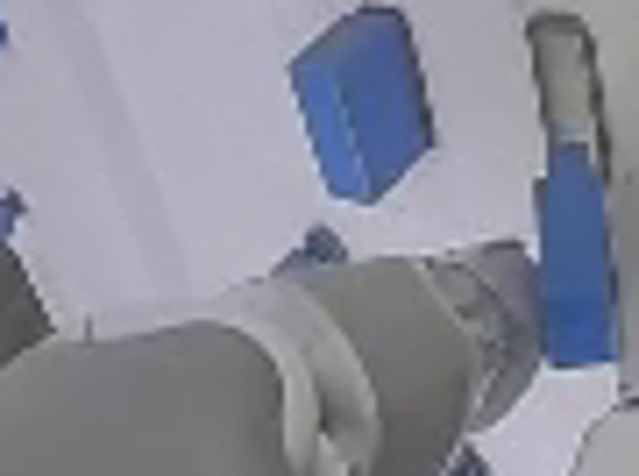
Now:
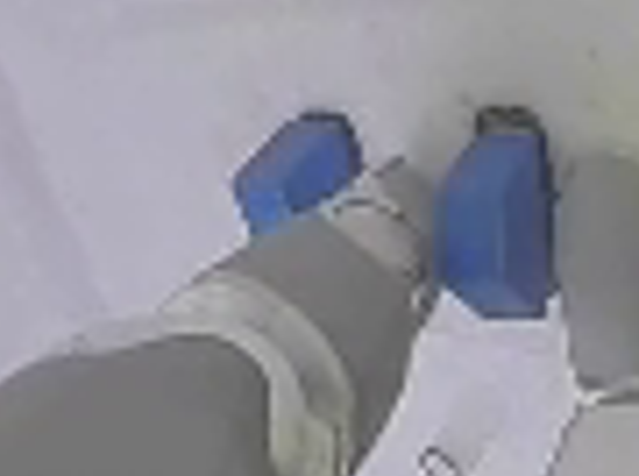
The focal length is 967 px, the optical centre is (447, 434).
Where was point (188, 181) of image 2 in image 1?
[244, 65]
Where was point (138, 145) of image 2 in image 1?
[198, 27]
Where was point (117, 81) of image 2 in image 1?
out of view
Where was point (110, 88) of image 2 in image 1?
out of view
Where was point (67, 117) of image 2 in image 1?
out of view
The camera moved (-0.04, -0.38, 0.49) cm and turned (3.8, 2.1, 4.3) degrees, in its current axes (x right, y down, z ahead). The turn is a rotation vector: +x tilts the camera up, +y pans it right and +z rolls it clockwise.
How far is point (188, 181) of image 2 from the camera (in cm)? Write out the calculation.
In image 1: (244, 65)
Lens distortion: too large to triangulate
Depth by eye ~ 18.8 cm
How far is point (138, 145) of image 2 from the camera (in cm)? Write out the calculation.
In image 1: (198, 27)
Lens distortion: too large to triangulate
Depth by eye ~ 19.1 cm
